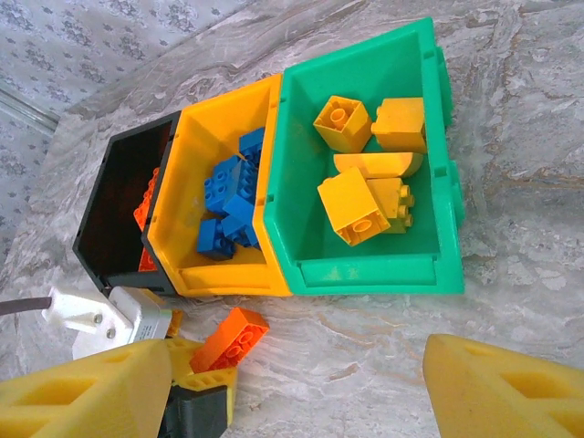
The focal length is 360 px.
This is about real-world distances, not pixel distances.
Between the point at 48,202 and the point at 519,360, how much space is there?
2.414 feet

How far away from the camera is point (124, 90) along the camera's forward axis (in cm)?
64.1

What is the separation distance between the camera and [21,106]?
0.73 m

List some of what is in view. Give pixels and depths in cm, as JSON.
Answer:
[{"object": "white connector", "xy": [96, 319], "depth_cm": 21.9}]

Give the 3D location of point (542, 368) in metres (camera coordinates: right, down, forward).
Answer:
(0.050, 0.030, 0.070)

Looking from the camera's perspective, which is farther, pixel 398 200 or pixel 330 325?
pixel 330 325

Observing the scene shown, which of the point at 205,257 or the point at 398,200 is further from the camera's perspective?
the point at 205,257

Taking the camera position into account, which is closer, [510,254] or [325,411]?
[510,254]

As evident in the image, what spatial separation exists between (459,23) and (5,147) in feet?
2.69

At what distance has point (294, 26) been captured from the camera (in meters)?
0.45

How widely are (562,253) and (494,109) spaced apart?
0.403ft

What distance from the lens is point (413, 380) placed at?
9.23 inches

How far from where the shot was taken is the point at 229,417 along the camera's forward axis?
10.38 inches

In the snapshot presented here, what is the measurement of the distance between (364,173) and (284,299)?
0.13 meters

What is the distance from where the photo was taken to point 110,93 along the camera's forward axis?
0.67m

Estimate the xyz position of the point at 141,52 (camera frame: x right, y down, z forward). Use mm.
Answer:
(-266, -294, 621)

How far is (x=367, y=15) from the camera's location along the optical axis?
1.285ft

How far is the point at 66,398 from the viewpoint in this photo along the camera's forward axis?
72 mm
